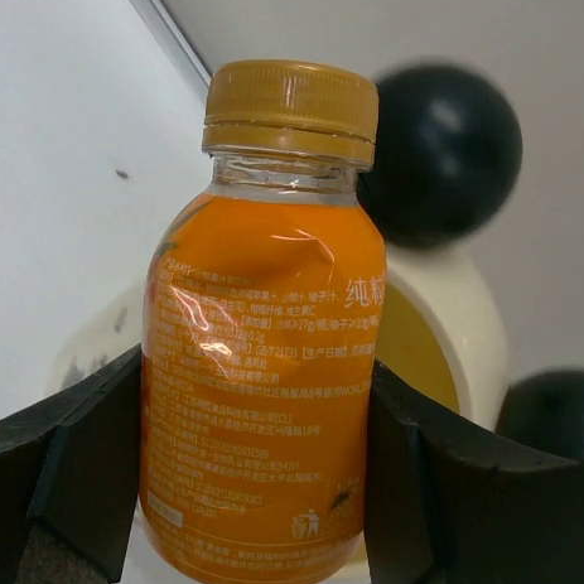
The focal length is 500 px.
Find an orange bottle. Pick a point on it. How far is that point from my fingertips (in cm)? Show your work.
Where the fingertips would meet: at (250, 355), depth ≈ 14.9 cm
Orange bottle: at (259, 371), depth ≈ 9.6 cm
Forward = object depth - fingertip depth = 9.6 - 14.9 = -5.3 cm
Right of the fingertips ≈ 0.4 cm
Down from the fingertips ≈ -0.4 cm
Distance = √(forward² + right² + down²) = √((-5.3)² + 0.4² + (-0.4)²) = 5.3 cm
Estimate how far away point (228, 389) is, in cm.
9.8
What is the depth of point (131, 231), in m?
0.507
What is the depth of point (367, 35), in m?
0.467
